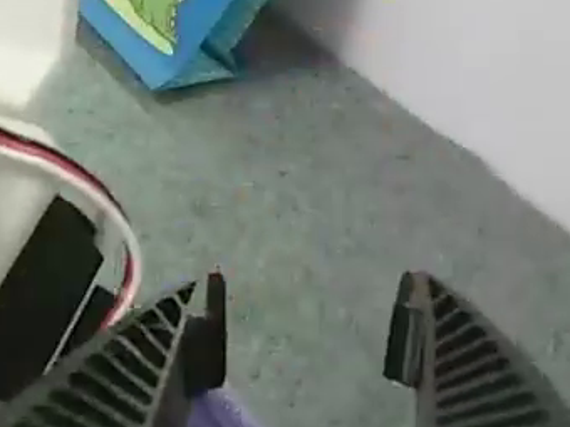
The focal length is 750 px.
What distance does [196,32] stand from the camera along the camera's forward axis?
1.628ft

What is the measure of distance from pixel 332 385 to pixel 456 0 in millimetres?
262

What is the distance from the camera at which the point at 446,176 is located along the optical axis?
1.664ft

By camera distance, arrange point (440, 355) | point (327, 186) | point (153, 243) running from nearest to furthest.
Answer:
point (440, 355)
point (153, 243)
point (327, 186)

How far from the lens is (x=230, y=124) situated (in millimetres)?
505

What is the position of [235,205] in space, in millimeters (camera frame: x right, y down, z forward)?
(-30, -5, 457)

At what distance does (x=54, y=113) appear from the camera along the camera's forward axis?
481mm

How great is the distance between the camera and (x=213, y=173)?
0.472 metres

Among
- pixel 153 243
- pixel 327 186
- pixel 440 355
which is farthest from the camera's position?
pixel 327 186

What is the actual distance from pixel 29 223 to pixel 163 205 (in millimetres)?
324

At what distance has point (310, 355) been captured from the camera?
393 mm

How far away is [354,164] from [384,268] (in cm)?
8.7

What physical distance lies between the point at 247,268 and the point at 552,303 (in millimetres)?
180

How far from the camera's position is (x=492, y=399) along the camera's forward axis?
0.097 m

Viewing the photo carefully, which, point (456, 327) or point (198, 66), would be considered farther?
point (198, 66)

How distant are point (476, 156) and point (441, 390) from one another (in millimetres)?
448

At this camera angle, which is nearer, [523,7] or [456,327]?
[456,327]

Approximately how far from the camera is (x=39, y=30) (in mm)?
129

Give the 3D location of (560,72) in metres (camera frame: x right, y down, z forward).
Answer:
(0.167, -0.085, 0.452)

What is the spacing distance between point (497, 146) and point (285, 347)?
21.7 centimetres

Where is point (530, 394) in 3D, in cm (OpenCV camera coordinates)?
(3.1, 2.3, 9.7)

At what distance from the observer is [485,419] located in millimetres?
93

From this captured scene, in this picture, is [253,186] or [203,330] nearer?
[203,330]
